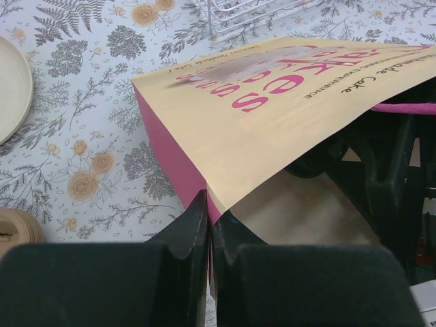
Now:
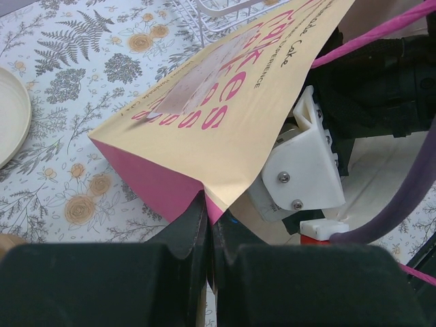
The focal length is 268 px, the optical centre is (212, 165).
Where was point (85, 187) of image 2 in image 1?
[88, 164]
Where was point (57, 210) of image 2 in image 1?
[61, 185]
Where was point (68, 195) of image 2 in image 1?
[71, 172]
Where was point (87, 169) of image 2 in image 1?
[90, 147]
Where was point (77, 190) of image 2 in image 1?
[80, 167]
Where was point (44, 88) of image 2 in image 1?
[45, 60]
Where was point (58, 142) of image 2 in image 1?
[61, 117]
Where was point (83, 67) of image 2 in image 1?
[85, 38]
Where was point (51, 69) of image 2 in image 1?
[52, 40]
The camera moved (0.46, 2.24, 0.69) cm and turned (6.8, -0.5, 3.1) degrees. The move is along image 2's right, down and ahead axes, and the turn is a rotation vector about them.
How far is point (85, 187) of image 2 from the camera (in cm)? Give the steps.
Same point in image 1: (88, 164)
Lens distortion: small
With the camera's turn undone = (88, 164) rotated by (-6.8, 0.5, -3.1) degrees = (91, 203)
Shift in y = 203 − 187 = 16 px
Pixels from centre = 203 − 165 = 38 px
Depth = (focal length × move down − pixels from centre × move ahead) ÷ shift = (268 × 2.24 − 38 × 0.69) ÷ 16 = (600.32 − 26.22) ÷ 16 = 574.1 ÷ 16 = 35.9 cm
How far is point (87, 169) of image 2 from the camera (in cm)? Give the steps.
Same point in image 1: (90, 147)
Lens distortion: small
With the camera's turn undone = (90, 147) rotated by (-6.8, 0.5, -3.1) degrees = (93, 185)
Shift in y = 185 − 169 = 16 px
Pixels from centre = 185 − 165 = 20 px
Depth = (focal length × move down − pixels from centre × move ahead) ÷ shift = (268 × 2.24 − 20 × 0.69) ÷ 16 = (600.32 − 13.8) ÷ 16 = 586.52 ÷ 16 = 36.7 cm
